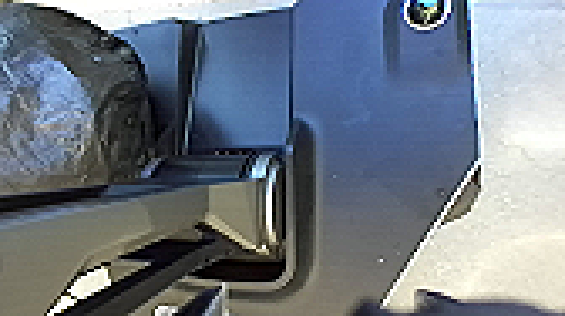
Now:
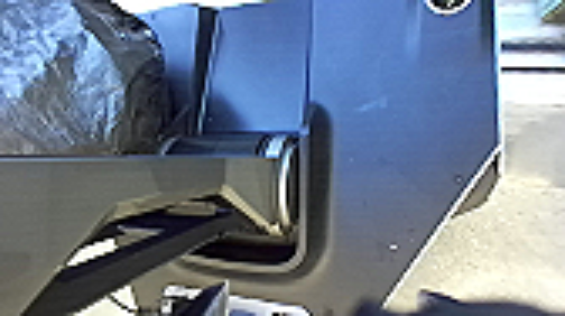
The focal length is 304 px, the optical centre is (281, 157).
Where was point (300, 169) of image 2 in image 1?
[287, 187]
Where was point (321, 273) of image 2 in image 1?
[310, 289]
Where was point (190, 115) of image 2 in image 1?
[175, 133]
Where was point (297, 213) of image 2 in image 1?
[284, 230]
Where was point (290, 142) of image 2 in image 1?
[276, 160]
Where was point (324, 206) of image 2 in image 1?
[311, 222]
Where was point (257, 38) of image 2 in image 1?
[240, 53]
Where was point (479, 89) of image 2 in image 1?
[457, 103]
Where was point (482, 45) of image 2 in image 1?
[459, 61]
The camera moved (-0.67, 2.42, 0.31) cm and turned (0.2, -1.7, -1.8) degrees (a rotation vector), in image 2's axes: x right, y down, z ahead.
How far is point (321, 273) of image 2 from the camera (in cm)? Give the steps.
In image 1: (310, 289)
Lens distortion: small
With the camera's turn undone = (310, 289) rotated by (-0.2, 1.7, 1.8) degrees = (315, 292)
Shift in y = 292 − 273 = 19 px
Pixels from centre = 292 − 157 = 135 px
Depth = (focal length × move down − pixels from centre × move ahead) / shift = (304 × 2.42 − 135 × 0.31) / 19 = (735.68 − 41.85) / 19 = 693.83 / 19 = 36.5 cm
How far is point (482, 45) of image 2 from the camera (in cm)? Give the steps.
In image 1: (459, 61)
Lens distortion: small
With the camera's turn undone = (459, 61) rotated by (-0.2, 1.7, 1.8) degrees = (474, 66)
Shift in y = 66 − 45 = 21 px
Pixels from centre = 66 − 157 = -91 px
Depth = (focal length × move down − pixels from centre × move ahead) / shift = (304 × 2.42 − (-91) × 0.31) / 21 = (735.68 − (-28.21)) / 21 = 763.89 / 21 = 36.4 cm
